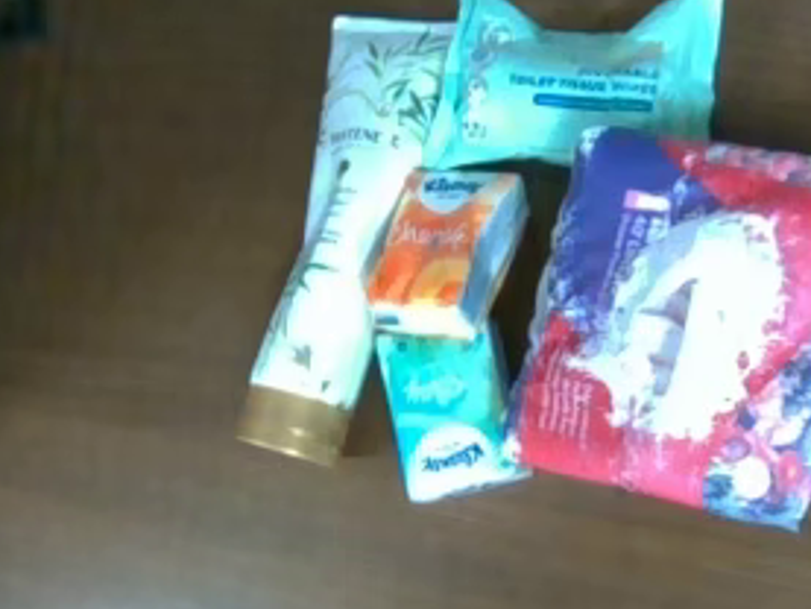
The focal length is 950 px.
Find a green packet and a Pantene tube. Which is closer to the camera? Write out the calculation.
Green packet: at (546, 86), depth ≈ 38.8 cm
Pantene tube: at (387, 54), depth ≈ 44.0 cm
Depths: 38.8 < 44.0
Closer: green packet
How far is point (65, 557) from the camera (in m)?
0.508
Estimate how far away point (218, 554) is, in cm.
47.6
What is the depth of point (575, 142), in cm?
39.2
